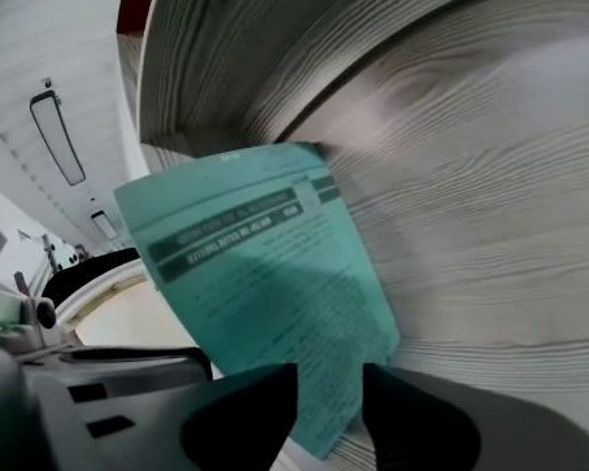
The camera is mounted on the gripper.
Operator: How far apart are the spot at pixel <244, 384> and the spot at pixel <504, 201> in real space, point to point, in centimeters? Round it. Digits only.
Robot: 18
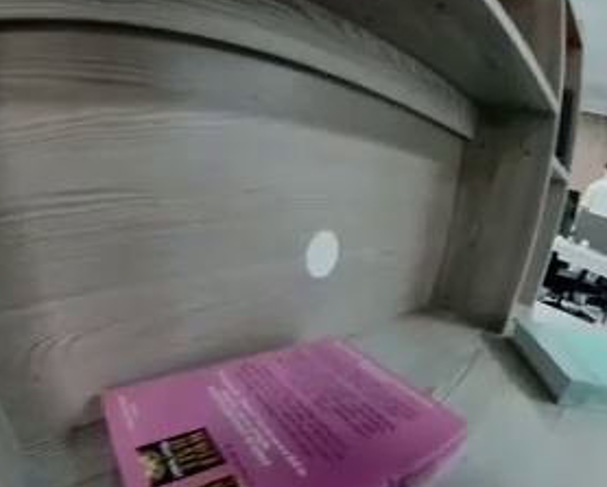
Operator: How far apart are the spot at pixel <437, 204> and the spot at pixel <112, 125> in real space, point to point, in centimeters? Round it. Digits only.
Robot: 44
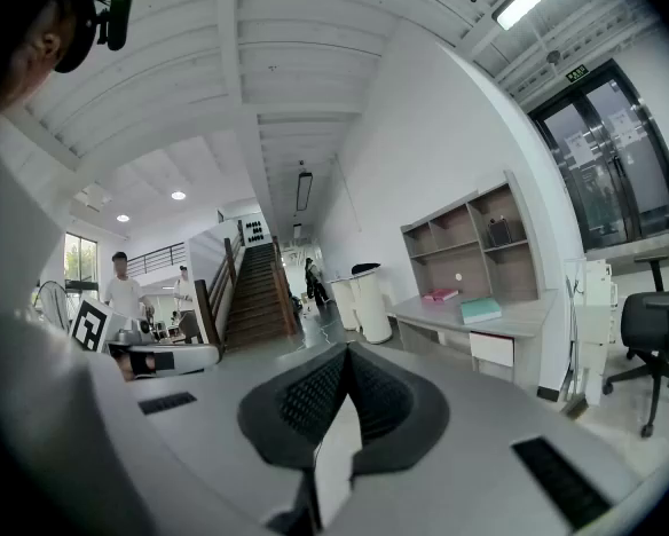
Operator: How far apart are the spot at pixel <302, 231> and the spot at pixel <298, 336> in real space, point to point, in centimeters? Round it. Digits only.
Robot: 339
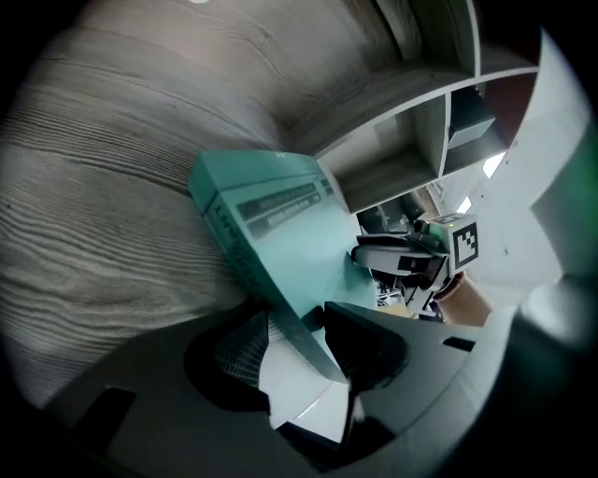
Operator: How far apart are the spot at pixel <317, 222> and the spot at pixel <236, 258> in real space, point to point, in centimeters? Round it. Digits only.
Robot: 9
